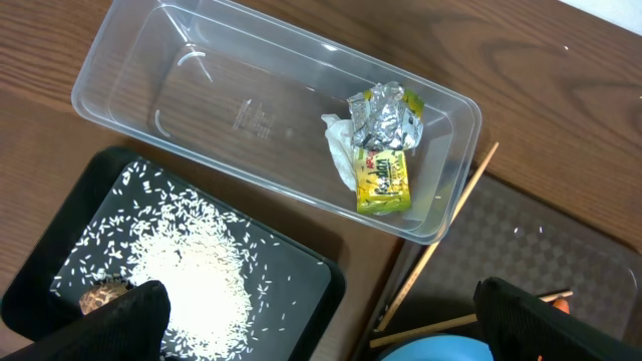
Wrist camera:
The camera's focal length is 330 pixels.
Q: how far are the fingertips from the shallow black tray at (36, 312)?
36.4 cm.
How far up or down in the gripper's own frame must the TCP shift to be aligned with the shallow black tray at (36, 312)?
Down: 17.9 cm.
